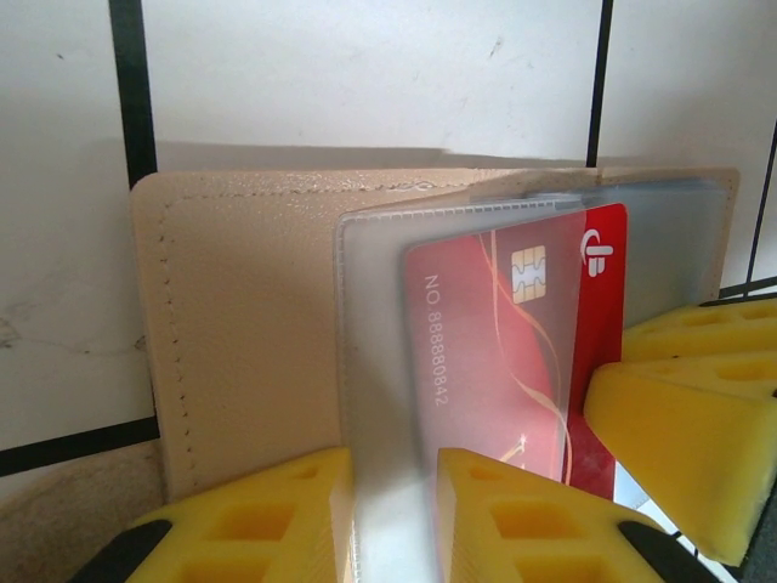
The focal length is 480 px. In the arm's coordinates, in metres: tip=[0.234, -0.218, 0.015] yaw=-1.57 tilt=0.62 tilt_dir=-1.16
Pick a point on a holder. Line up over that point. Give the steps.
Holder: at (244, 316)
Going straight down, the gripper lands at: (393, 469)
Error right in the picture ≈ -0.025 m
Error up in the picture ≈ 0.034 m
Picture right, in the arm's axes = (cos(yaw), sin(yaw)) = (cos(-1.57), sin(-1.57)) = (0.001, -1.000)
Picture up, in the arm's axes = (-sin(yaw), cos(yaw)) = (1.000, 0.001)
Move = error right · picture right + error up · picture up = -0.025 · (0.001, -1.000) + 0.034 · (1.000, 0.001) = (0.034, 0.025) m
New position = tip + move = (0.234, -0.218) + (0.034, 0.025) = (0.268, -0.193) m
Distance to move = √(0.034² + 0.025²) = 0.042 m
Lined up to begin with (within 0.02 m)? 0.042 ≥ 0.02, so no
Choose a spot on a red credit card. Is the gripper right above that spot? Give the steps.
Red credit card: at (510, 341)
Going straight down, the gripper lands at: (393, 469)
Error right in the picture ≈ 0.026 m
Error up in the picture ≈ 0.023 m
Picture right, in the arm's axes = (cos(yaw), sin(yaw)) = (cos(-1.57), sin(-1.57)) = (0.001, -1.000)
Picture up, in the arm's axes = (-sin(yaw), cos(yaw)) = (1.000, 0.001)
Move = error right · picture right + error up · picture up = 0.026 · (0.001, -1.000) + 0.023 · (1.000, 0.001) = (0.023, -0.026) m
New position = tip + move = (0.234, -0.218) + (0.023, -0.026) = (0.257, -0.244) m
Distance to move = √(0.023² + (-0.026)²) = 0.035 m
Lined up (within 0.02 m)? 0.035 ≥ 0.02, so no
